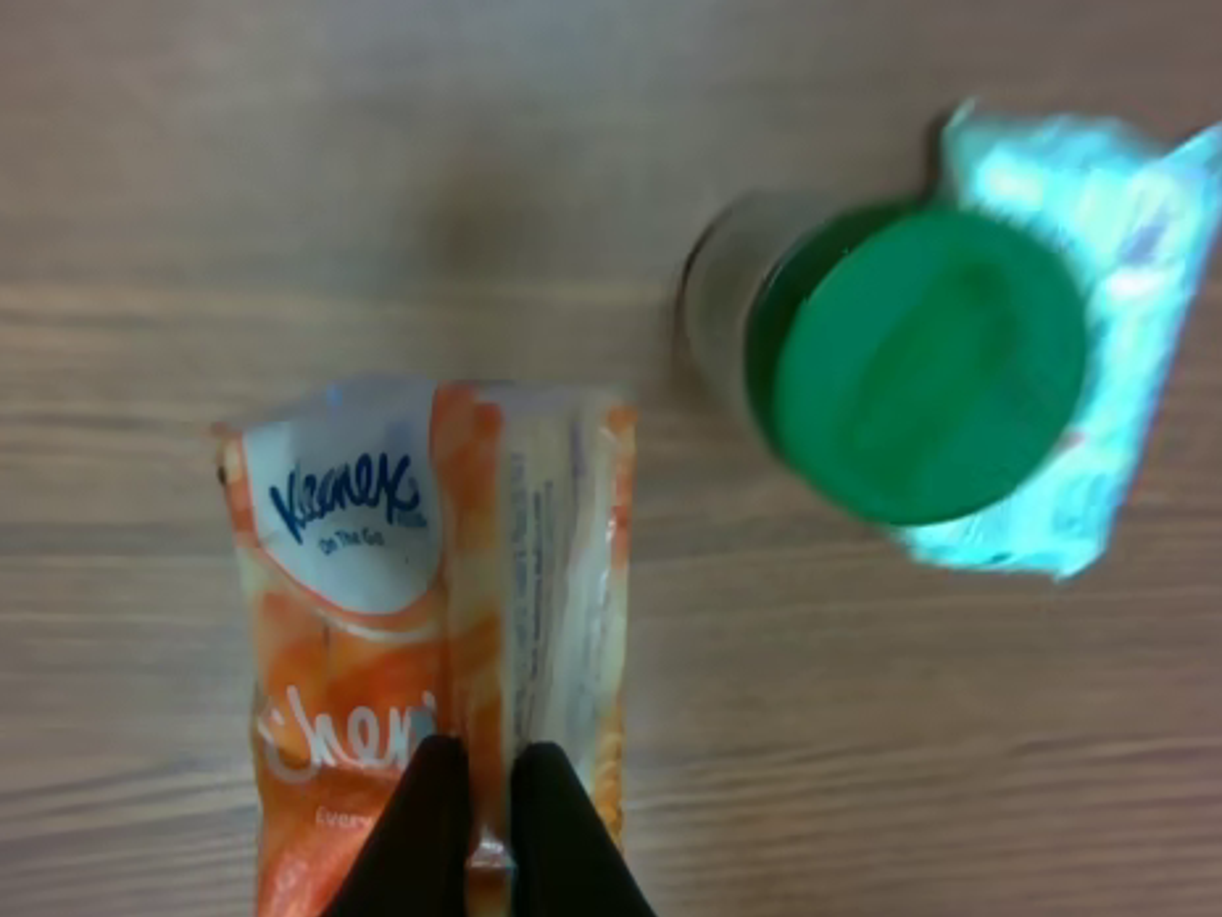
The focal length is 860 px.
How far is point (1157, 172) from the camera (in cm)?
22.3
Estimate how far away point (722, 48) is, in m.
0.222
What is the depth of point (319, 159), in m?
0.228
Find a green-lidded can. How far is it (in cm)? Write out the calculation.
Pixel: (888, 338)
Edge pixels: (875, 519), (887, 203)
Size in pixels = √((887 − 875)² + (519 − 203)²) = 316 px
Real size ≈ 6.3 cm
Depth = focal length × real size / size in pixels = 860 × 6.3 / 316 = 17.1 cm
